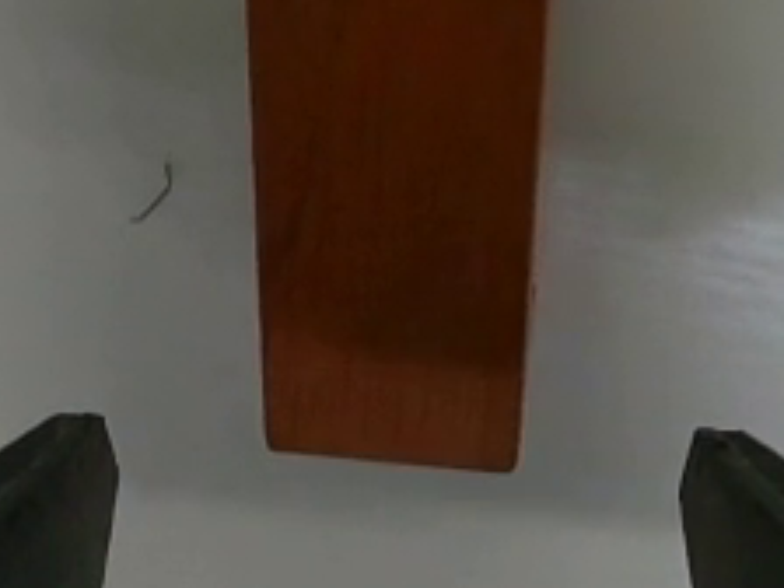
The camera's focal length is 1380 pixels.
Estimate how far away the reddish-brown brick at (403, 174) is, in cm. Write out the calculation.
Physical span ~ 2.9 cm
Endpoints: (255, 162), (537, 185)
Span in pixels = sqrt((537 - 255)**2 + (185 - 162)**2) = 283 px
Distance = focal length * physical span / span in pixels = 1380 * 2.9 / 283 = 14.1 cm
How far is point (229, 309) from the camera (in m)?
0.186
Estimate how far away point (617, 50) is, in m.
0.161
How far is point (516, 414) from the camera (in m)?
0.153
